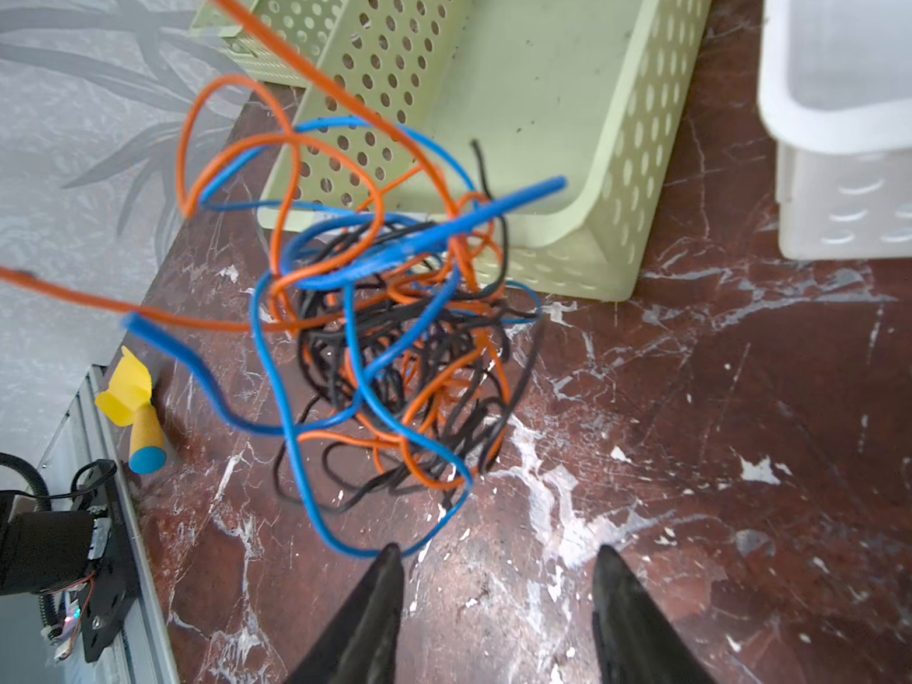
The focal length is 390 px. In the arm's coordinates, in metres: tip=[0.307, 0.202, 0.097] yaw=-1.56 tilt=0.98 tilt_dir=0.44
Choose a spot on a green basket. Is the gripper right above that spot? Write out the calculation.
Green basket: at (544, 69)
Going straight down, the gripper lands at: (600, 538)
Offset right in the image ≈ -0.005 m
Offset up in the image ≈ 0.257 m
Image right, in the arm's axes = (cos(yaw), sin(yaw)) = (cos(-1.56), sin(-1.56)) = (0.011, -1.000)
Image up, in the arm's axes = (-sin(yaw), cos(yaw)) = (1.000, 0.011)
Move = offset right × image right + offset up × image up = -0.005 × (0.011, -1.000) + 0.257 × (1.000, 0.011) = (0.257, 0.008) m
Target = tip + move = (0.307, 0.202) + (0.257, 0.008) = (0.564, 0.210) m
Length of the move = √(0.257² + 0.008²) = 0.257 m
Lined up (within 0.02 m)? 0.257 ≥ 0.02, so no
